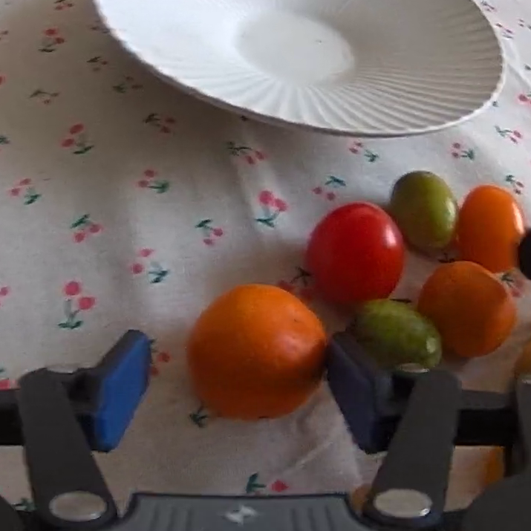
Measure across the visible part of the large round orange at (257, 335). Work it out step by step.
Physical span ≈ 3.9 cm
Edges: (257, 284), (257, 419)
Apparent span = 419 − 284 = 135 px
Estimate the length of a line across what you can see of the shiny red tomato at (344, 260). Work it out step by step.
Physical span ≈ 3.5 cm
Edges: (312, 277), (400, 233)
Apparent span = √((400 − 312)² + (277 − 233)²) = 98 px
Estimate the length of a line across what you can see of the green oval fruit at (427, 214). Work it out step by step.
Physical span ≈ 3.6 cm
Edges: (404, 174), (448, 249)
Apparent span = √((448 − 404)² + (249 − 174)²) = 87 px
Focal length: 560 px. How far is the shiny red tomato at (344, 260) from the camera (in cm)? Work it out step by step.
Depth = focal length × physical span / apparent span = 560 × 3.5 / 98 = 20.0 cm
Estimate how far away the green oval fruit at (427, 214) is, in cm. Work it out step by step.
Depth = focal length × physical span / apparent span = 560 × 3.6 / 87 = 23.2 cm
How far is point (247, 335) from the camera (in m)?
0.143
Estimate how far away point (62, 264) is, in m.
0.198
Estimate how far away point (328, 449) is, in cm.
16.5
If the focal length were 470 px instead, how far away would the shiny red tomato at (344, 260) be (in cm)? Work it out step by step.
Depth = focal length × physical span / apparent span = 470 × 3.5 / 98 = 16.8 cm
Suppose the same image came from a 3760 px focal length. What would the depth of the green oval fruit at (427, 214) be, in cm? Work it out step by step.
Depth = focal length × physical span / apparent span = 3760 × 3.6 / 87 = 155.6 cm
